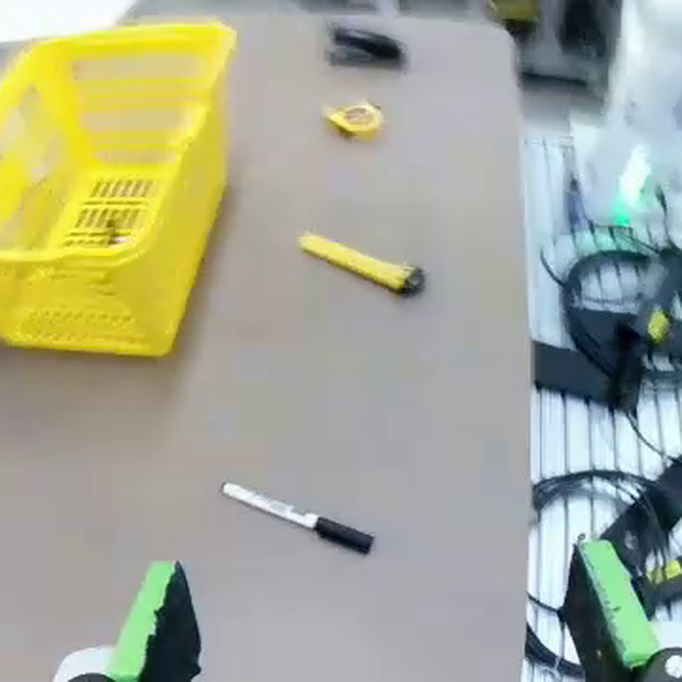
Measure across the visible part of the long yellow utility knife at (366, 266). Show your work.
Real size ≈ 14.2 cm
Opposite edges: (301, 246), (424, 285)
Size in the image = √((424 − 301)² + (285 − 246)²) = 129 px
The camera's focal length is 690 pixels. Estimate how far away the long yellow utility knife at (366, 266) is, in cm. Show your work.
Depth = focal length × real size / size in the image = 690 × 14.2 / 129 = 76.0 cm
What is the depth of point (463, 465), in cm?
59.3
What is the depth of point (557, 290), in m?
0.89
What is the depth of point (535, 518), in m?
0.70
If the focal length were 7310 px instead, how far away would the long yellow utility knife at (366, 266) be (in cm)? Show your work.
Depth = focal length × real size / size in the image = 7310 × 14.2 / 129 = 804.7 cm
